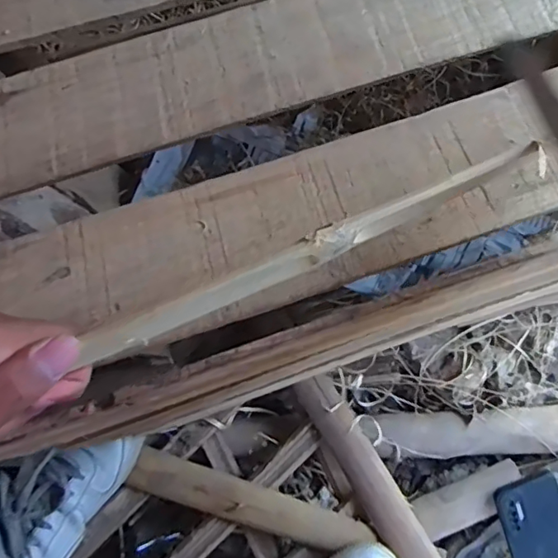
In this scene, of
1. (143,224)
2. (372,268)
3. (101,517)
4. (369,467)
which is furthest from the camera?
(101,517)

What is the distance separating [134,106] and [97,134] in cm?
2.9

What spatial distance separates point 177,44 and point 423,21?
17.7 centimetres

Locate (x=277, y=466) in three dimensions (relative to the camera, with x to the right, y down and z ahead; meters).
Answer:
(0.007, 0.207, 0.645)

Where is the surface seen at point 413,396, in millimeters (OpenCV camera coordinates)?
(184, 150, 695)

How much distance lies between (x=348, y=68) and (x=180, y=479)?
517 mm

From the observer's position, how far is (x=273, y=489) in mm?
638

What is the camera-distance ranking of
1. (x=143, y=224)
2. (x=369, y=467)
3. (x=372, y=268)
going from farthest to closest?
(x=369, y=467) > (x=143, y=224) > (x=372, y=268)

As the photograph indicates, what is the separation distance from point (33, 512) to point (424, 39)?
57.9 cm

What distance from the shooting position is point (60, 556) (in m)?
0.61

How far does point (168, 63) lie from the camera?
358mm

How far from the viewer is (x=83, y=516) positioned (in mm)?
626

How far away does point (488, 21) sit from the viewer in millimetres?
317

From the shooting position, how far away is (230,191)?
33.3 cm

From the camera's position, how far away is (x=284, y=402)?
28.28 inches

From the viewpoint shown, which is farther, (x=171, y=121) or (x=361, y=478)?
(x=361, y=478)

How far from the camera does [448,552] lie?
67.9cm

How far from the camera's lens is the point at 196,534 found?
0.66m

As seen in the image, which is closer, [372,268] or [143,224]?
[372,268]

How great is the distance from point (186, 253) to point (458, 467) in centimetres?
52.7

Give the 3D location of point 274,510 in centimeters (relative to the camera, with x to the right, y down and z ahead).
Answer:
(0.4, 24.6, 62.8)

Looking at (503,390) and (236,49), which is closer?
(236,49)

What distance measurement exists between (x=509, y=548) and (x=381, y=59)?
0.59 metres
